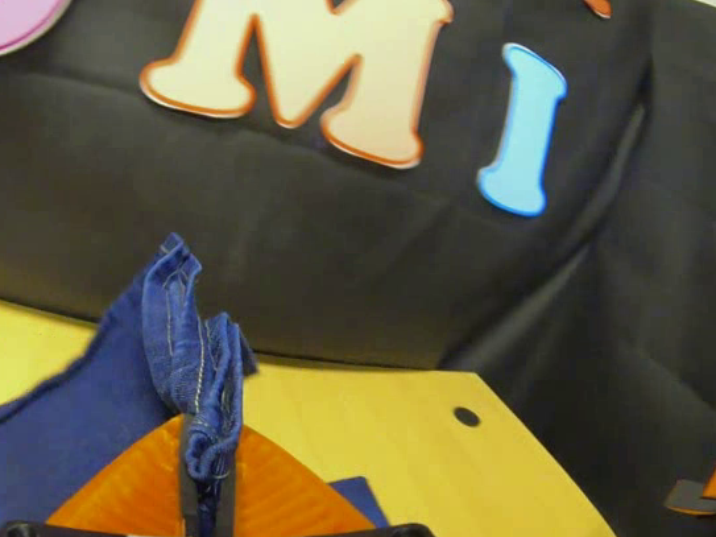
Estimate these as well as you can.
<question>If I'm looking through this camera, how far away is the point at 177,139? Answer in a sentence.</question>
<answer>I'd estimate 37.4 cm.</answer>
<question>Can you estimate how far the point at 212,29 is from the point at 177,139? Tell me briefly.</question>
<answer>~13.4 cm</answer>
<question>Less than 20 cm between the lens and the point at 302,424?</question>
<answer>no</answer>
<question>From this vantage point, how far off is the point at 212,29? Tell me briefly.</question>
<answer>Estimated at 33.2 cm.</answer>
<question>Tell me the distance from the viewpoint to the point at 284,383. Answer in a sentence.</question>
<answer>The camera is 54.4 cm from the point at 284,383.</answer>
